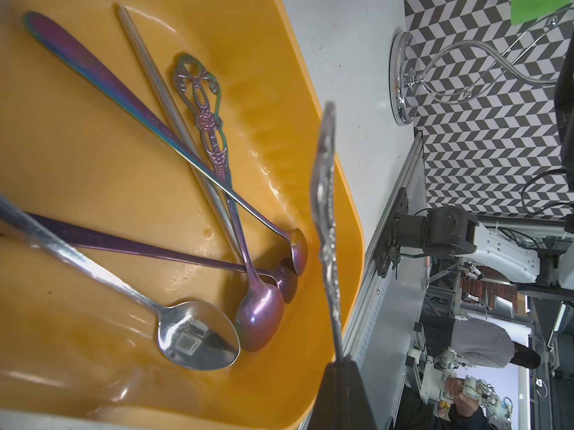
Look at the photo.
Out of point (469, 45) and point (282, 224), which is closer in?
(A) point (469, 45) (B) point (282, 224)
(B) point (282, 224)
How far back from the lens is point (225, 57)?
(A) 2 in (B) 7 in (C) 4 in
(B) 7 in
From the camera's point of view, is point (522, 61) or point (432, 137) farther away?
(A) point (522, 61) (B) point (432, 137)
(B) point (432, 137)
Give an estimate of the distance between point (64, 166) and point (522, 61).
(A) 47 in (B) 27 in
(B) 27 in
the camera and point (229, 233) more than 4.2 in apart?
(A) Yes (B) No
(A) Yes
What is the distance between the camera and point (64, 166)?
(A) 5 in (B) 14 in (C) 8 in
(A) 5 in
